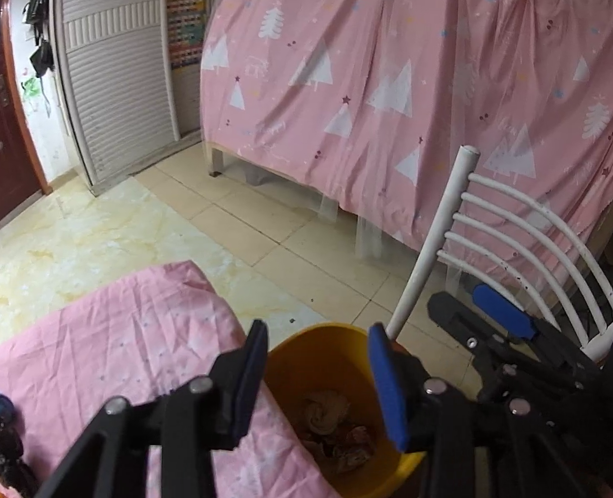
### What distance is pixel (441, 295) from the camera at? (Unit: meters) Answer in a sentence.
From the viewpoint of this photo, pixel (441, 295) is 0.152 m away.

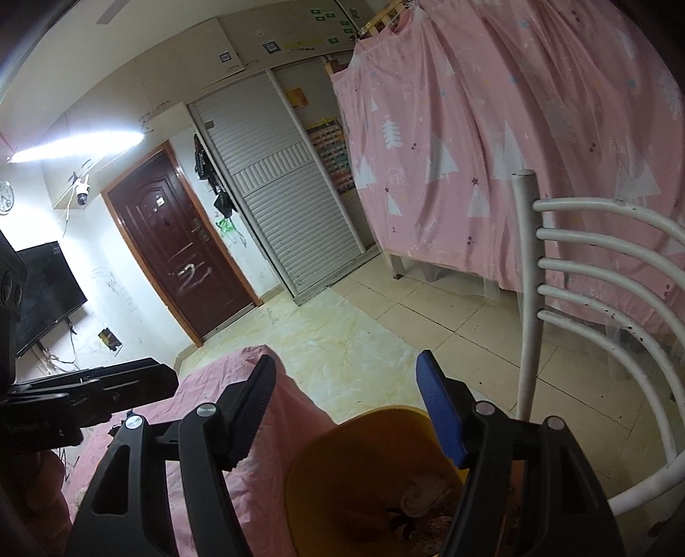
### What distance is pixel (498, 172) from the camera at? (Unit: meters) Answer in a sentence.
From the viewpoint of this photo, pixel (498, 172) is 0.806 m away.

